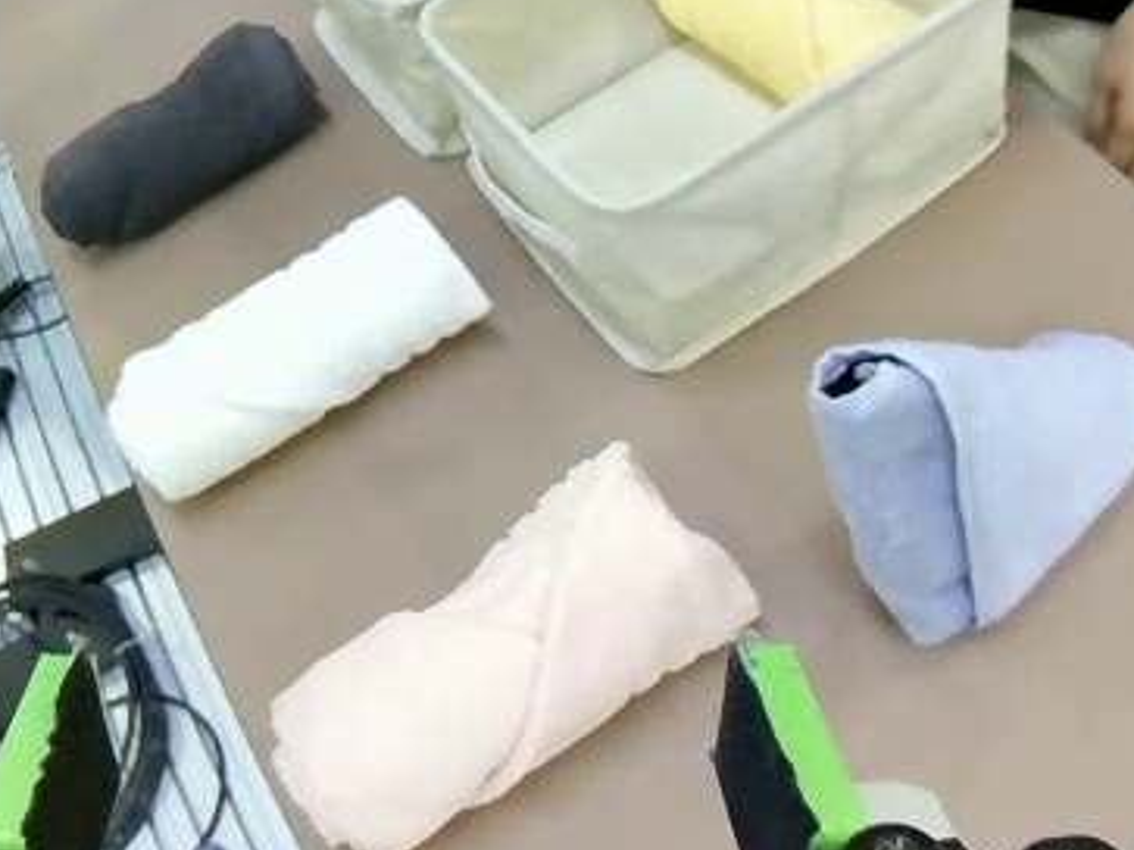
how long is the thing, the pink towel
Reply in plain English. The estimate for the length of the pink towel is 207 mm.
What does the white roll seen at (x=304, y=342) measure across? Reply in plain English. The true width of the white roll seen at (x=304, y=342) is 81 mm.
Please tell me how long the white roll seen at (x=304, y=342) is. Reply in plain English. In real life, the white roll seen at (x=304, y=342) is about 214 mm long.
